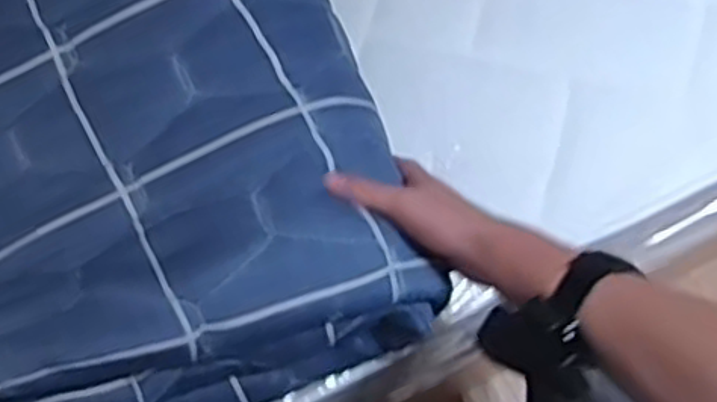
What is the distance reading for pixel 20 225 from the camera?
696 millimetres

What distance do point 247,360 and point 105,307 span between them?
0.401 feet

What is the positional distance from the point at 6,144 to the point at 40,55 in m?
0.083

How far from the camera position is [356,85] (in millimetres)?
769

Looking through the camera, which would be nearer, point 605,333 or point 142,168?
point 605,333

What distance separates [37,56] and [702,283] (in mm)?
1030

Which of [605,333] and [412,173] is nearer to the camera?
[605,333]

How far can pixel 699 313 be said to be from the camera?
52.1 centimetres

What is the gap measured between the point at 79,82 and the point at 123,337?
0.759 feet

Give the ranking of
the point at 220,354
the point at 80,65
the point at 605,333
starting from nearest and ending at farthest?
the point at 605,333, the point at 220,354, the point at 80,65

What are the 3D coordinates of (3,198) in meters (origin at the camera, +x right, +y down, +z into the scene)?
(-0.296, -0.002, 0.708)

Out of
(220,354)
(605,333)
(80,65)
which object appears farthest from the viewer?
(80,65)

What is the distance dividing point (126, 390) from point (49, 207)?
160mm

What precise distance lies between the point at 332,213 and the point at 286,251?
4.7cm

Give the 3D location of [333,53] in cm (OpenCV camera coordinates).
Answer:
(-2.4, -12.6, 76.4)

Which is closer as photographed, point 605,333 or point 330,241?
point 605,333

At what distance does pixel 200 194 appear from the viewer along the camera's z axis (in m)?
0.688

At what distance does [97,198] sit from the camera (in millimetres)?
695

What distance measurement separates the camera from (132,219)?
68.8 centimetres

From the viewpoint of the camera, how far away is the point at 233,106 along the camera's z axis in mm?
714

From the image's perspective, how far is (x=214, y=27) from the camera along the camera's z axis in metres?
0.733

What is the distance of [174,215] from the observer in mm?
682

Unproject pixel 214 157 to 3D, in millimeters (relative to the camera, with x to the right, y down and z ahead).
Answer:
(-117, -35, 704)
